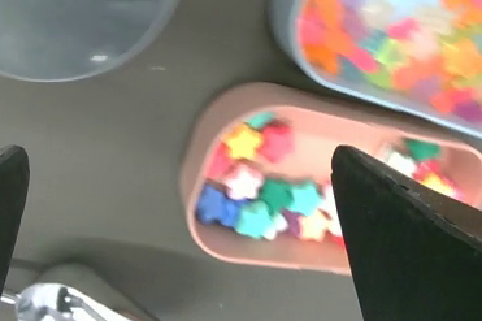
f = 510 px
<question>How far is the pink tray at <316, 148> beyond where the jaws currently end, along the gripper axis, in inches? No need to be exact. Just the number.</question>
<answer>4</answer>
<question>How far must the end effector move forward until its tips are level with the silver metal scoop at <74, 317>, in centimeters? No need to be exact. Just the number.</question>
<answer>1</answer>
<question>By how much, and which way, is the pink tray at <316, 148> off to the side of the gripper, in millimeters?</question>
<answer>right: 83</answer>
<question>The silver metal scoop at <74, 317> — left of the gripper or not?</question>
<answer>Yep</answer>
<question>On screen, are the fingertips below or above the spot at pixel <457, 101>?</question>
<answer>Below</answer>
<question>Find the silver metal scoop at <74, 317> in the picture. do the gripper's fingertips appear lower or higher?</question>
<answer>Higher</answer>
